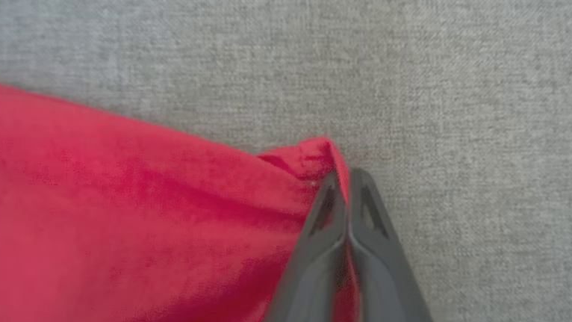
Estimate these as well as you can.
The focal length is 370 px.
If you measured straight from the spot at pixel 151,36 to the spot at pixel 488,38 with a ruler, what would you get?
(a) 366 mm
(b) 183 mm
(c) 46 mm
(d) 91 mm
(d) 91 mm

how far is the spot at pixel 100,288 from the spot at pixel 33,145 in real life
(a) 22 mm
(b) 40 mm
(c) 72 mm
(b) 40 mm

Give the 3D distance separating the spot at pixel 384,83 and the spot at pixel 559,243.
(a) 66 mm
(b) 27 mm
(c) 42 mm
(a) 66 mm

